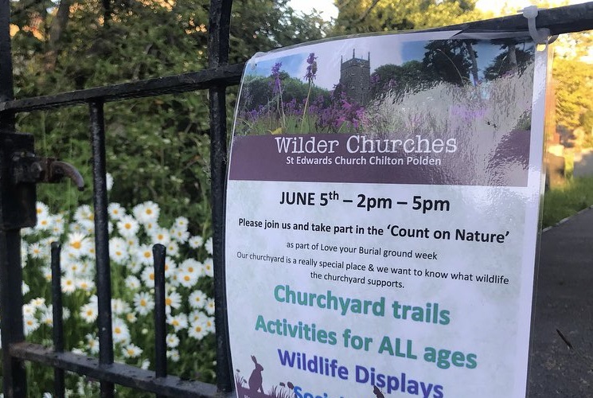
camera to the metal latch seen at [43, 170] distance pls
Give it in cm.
76.9 centimetres
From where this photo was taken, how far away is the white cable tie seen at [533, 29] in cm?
47.5 centimetres
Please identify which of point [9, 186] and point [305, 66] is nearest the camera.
point [305, 66]
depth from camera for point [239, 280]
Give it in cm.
58.0 centimetres
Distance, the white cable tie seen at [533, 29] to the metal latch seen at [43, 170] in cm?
49.7 centimetres
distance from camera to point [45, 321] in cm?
103.1 centimetres
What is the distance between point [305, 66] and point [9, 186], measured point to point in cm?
38.8 centimetres
